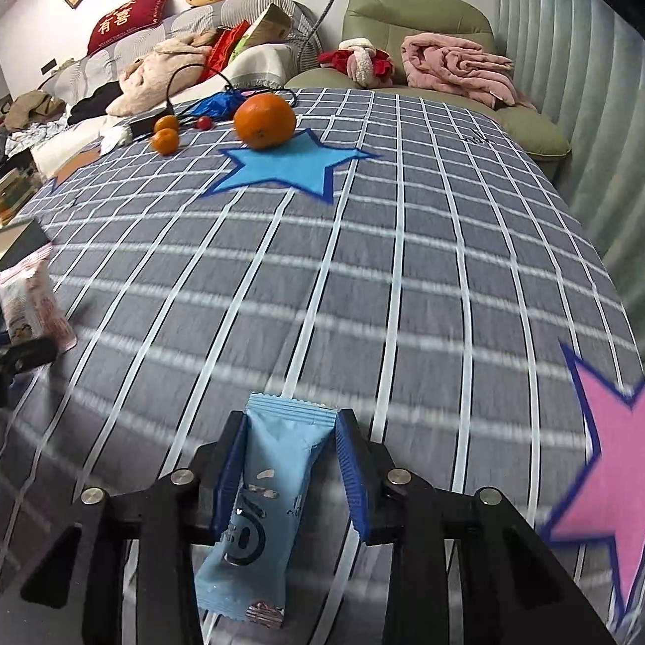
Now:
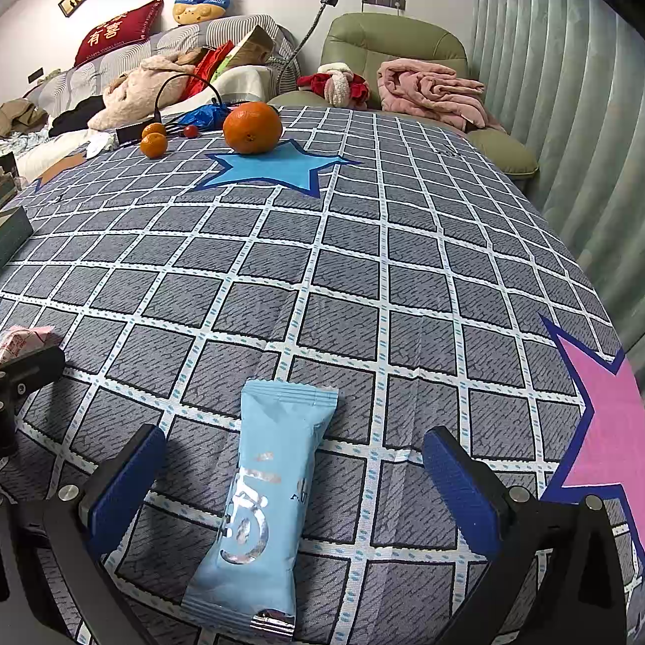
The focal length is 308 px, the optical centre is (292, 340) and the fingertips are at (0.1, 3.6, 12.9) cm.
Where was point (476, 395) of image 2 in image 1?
[476, 434]
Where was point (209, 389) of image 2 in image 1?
[214, 422]
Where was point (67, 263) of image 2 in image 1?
[81, 281]
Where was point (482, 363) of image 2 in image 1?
[488, 399]
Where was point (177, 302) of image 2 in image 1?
[185, 330]
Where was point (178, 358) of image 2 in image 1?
[186, 390]
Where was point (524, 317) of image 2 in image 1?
[542, 344]
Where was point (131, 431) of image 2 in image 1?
[145, 459]
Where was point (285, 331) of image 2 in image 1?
[288, 365]
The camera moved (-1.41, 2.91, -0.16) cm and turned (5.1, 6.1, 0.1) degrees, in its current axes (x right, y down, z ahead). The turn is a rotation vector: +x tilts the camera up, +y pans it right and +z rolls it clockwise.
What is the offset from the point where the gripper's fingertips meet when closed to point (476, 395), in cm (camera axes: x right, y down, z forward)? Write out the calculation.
In image 1: (476, 434)
Lens distortion: too large to triangulate
Estimated depth: about 12.2 cm
Right of the camera: about 8.4 cm
Down from the camera: about 2.5 cm
From the fingertips = (right, down, depth) - fingertips = (8.4, 2.5, 12.2) - (0.1, 3.6, 12.9) = (8.3, -1.1, -0.7) cm
Between the fingers? no
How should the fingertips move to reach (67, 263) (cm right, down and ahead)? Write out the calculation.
In image 1: (81, 281)
Lens distortion: too large to triangulate
Estimated depth: about 18.1 cm
Right of the camera: about -17.0 cm
Down from the camera: about -5.8 cm
From the fingertips = (right, down, depth) - fingertips = (-17.0, -5.8, 18.1) - (0.1, 3.6, 12.9) = (-17.1, -9.4, 5.2) cm
Between the fingers? no
